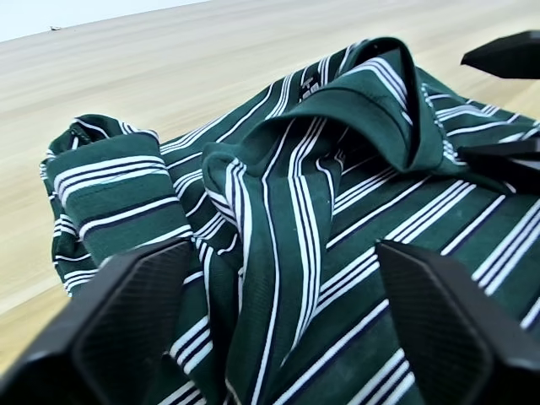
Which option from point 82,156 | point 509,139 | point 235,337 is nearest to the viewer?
point 235,337

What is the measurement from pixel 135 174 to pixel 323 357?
4.86 inches

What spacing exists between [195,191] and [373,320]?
0.12m

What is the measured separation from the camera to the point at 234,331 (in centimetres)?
10.1

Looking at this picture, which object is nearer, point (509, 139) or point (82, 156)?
point (82, 156)

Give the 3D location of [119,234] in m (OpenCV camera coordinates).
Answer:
(-0.073, 0.008, 0.120)

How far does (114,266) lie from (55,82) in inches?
14.59

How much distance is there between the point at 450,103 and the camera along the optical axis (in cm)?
21.4

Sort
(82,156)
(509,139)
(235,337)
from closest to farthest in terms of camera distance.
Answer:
(235,337) < (82,156) < (509,139)

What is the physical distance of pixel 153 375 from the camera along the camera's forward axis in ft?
0.23

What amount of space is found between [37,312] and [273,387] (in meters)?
0.11

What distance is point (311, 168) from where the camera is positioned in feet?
0.49

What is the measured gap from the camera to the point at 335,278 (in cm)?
12.2

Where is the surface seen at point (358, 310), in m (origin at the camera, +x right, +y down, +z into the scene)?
(0.036, 0.040, 0.112)

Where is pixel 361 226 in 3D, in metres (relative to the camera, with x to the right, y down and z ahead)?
(0.048, 0.004, 0.141)

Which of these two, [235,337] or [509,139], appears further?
[509,139]

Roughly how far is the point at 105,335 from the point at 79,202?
94mm

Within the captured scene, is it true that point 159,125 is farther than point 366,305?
Yes

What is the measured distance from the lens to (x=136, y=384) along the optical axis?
63 mm

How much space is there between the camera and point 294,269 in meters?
0.11

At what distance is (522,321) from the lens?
0.10 meters

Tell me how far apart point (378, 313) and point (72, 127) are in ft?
0.65

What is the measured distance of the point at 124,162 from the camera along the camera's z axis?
0.434 feet
